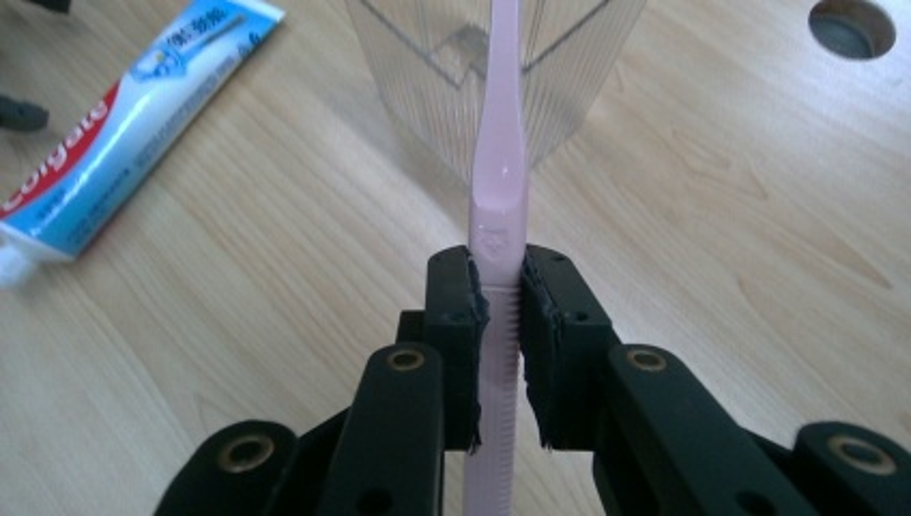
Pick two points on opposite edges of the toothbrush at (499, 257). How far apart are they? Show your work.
Physical span ≈ 1.1 cm
Edges: (471, 256), (523, 259)
Span in pixels = sqrt((523 - 471)^2 + (259 - 256)^2) = 52 px
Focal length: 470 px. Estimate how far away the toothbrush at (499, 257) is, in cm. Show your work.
Distance = focal length * physical span / span in pixels = 470 * 1.1 / 52 = 9.9 cm
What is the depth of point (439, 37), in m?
0.28
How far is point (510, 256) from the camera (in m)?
0.10
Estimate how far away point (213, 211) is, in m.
0.26
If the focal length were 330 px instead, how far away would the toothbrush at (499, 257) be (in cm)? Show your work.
Distance = focal length * physical span / span in pixels = 330 * 1.1 / 52 = 7.0 cm
